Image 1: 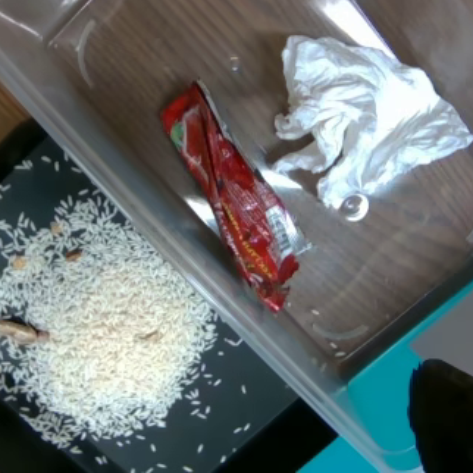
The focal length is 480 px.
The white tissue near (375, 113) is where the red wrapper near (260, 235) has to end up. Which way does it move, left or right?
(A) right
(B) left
A
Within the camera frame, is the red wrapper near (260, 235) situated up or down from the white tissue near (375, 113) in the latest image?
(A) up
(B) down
B
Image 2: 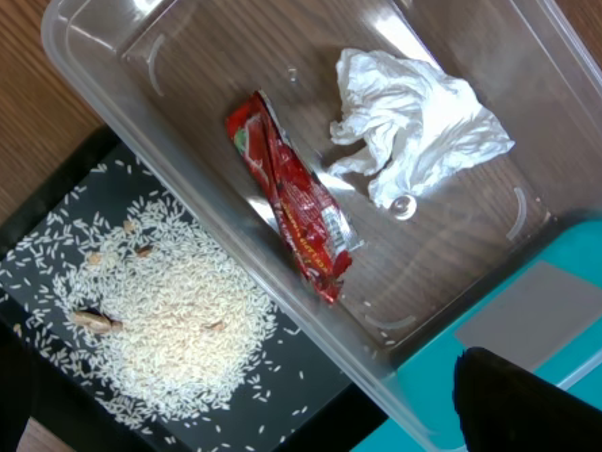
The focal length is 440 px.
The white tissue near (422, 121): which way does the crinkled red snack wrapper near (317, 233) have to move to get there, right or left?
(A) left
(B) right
B
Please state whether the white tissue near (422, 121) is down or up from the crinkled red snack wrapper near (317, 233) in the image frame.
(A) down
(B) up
B
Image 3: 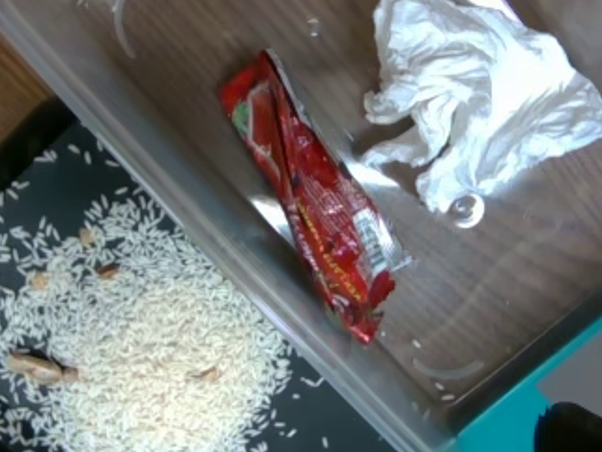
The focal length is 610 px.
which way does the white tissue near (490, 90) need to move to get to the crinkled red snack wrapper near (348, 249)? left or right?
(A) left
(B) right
A
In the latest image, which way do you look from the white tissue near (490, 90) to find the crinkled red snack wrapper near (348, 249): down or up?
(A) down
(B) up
A
